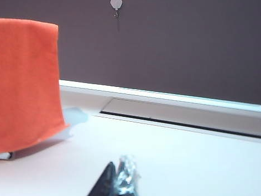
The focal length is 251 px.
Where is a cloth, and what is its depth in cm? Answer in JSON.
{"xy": [8, 86], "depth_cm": 41.9}
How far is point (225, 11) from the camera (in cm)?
57.9
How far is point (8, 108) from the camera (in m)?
0.418
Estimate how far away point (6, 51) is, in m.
0.421
